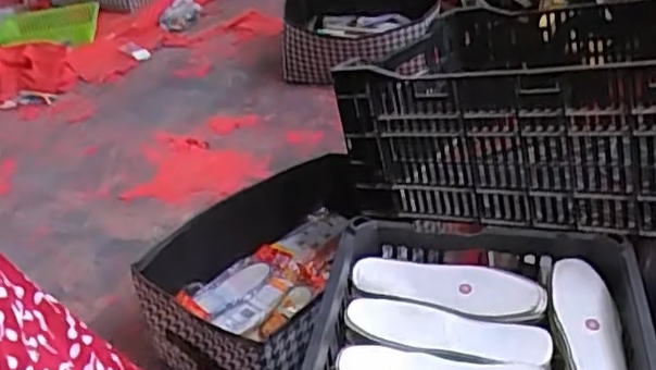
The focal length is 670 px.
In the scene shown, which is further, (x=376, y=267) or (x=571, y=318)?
(x=376, y=267)

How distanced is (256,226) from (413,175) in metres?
0.366

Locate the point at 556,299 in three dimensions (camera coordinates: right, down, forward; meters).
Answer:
(0.266, 0.134, 0.784)

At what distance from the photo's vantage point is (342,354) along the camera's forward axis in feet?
2.472

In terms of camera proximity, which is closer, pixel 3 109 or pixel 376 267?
pixel 376 267

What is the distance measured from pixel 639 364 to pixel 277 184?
0.662 meters

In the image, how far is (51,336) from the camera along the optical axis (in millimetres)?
239

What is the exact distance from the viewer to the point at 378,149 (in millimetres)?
986

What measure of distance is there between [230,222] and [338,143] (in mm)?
554

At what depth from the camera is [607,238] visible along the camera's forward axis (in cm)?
80.4

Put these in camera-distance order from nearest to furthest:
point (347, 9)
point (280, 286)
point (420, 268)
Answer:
1. point (420, 268)
2. point (280, 286)
3. point (347, 9)

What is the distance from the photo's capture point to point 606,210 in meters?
0.820

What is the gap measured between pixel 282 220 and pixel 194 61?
1268mm

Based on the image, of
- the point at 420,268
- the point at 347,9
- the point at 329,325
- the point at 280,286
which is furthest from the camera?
the point at 347,9

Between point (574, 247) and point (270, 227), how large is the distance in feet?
1.925

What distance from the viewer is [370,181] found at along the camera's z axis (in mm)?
1017

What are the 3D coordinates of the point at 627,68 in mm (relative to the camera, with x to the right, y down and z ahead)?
(318, -124, 716)

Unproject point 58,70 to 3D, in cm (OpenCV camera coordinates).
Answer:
(-91.1, -38.7, 227.0)

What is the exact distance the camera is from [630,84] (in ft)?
2.362

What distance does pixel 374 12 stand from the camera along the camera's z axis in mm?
2075

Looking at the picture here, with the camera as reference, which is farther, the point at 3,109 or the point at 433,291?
the point at 3,109

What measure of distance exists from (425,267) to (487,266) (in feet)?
0.256

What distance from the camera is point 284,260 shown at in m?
1.163
